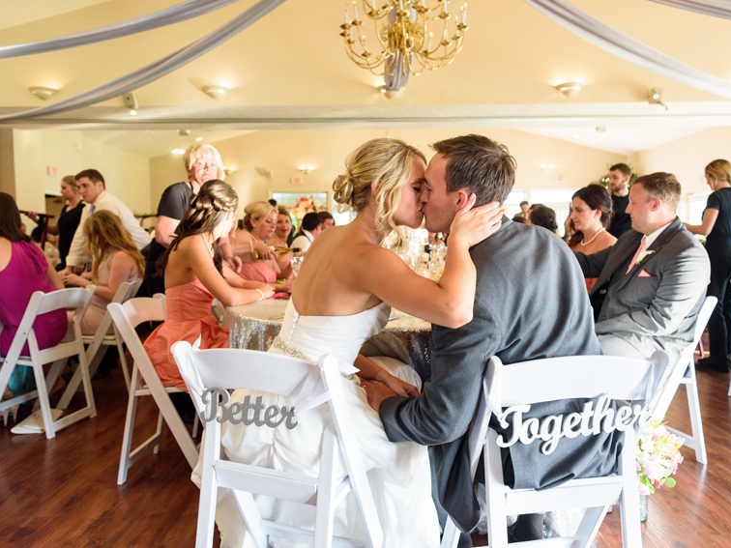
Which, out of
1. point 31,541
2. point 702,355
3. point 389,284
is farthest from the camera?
point 702,355

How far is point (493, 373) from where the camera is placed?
1239 millimetres

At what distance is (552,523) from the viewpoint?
1917 millimetres

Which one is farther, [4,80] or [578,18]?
[4,80]

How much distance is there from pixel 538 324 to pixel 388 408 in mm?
463

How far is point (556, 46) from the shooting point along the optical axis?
6.80m

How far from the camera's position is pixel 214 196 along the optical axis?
268 centimetres

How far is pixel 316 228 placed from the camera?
591 centimetres

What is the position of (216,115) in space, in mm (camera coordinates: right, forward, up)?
(-1893, 7166, 2013)

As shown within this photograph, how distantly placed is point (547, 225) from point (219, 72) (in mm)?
5135

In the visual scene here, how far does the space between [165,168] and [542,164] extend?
8883 millimetres

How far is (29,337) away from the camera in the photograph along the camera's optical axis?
10.1 feet

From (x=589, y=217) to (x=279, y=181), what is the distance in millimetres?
10752

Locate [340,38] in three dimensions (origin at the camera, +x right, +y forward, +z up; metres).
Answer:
(-0.32, 7.33, 3.08)

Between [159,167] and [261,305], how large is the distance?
11843 millimetres

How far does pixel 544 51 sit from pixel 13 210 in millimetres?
6023

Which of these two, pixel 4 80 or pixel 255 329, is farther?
pixel 4 80

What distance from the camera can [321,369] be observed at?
3.98ft

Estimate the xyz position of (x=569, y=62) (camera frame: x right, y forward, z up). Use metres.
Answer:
(2.50, 6.83, 2.60)

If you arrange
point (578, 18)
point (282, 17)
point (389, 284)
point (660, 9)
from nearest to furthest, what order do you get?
point (389, 284) < point (578, 18) < point (660, 9) < point (282, 17)

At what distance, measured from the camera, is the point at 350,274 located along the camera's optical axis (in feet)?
5.06

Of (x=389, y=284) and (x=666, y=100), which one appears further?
(x=666, y=100)

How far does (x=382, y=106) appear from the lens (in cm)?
721
